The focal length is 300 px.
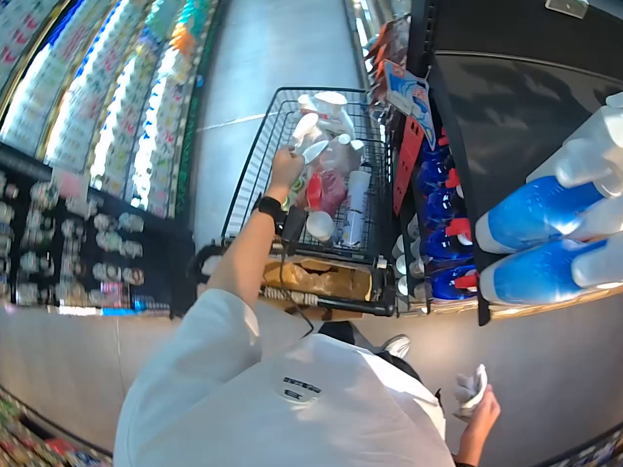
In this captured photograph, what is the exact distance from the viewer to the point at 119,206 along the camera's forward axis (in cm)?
124.9

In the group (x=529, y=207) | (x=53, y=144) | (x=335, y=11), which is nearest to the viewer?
(x=529, y=207)

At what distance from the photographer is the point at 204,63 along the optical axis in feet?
6.476

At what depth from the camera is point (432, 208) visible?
0.600 m

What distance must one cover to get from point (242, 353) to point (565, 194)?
1.099 ft

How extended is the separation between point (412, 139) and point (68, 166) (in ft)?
4.110

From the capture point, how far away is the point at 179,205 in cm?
167.7

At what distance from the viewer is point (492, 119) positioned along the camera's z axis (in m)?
0.346

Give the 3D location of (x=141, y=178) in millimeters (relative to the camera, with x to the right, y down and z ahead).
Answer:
(-891, -292, 1401)

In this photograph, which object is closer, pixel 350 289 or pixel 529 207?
pixel 529 207

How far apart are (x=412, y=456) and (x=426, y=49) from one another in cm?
54.8

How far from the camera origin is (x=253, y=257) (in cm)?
44.9

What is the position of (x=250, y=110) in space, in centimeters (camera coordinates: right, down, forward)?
(-40.2, -80.5, 185.2)

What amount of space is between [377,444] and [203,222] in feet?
5.553

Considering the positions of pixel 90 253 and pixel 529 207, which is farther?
pixel 90 253

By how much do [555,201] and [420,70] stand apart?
0.376 meters

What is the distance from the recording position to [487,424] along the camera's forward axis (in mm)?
424

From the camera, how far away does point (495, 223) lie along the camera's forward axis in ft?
0.850

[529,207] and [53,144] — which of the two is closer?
[529,207]

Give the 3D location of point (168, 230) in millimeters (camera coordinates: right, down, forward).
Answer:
(-801, -20, 1570)

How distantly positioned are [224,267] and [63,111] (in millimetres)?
1142

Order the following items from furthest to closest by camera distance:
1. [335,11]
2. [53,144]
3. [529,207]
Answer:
[335,11] > [53,144] > [529,207]

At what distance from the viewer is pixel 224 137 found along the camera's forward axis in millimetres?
1892
